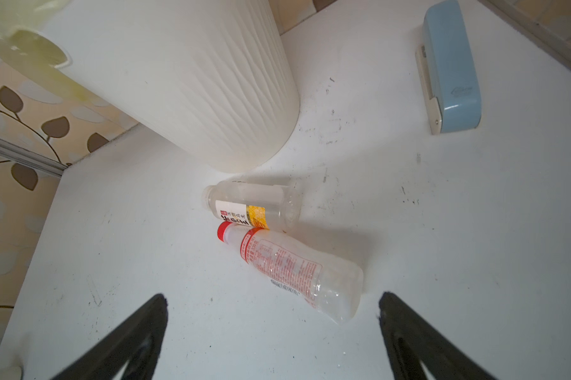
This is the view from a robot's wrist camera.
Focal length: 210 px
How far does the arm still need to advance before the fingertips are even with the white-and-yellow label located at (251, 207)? 17.3 centimetres
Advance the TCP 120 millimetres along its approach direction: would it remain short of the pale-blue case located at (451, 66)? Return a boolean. true
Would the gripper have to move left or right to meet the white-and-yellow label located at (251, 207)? left
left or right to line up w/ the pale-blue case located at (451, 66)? right
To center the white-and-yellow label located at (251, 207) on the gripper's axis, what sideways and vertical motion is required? left: 2.6 centimetres, then down: 6.2 centimetres
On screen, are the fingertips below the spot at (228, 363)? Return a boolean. false
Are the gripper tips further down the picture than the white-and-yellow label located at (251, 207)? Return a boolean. true
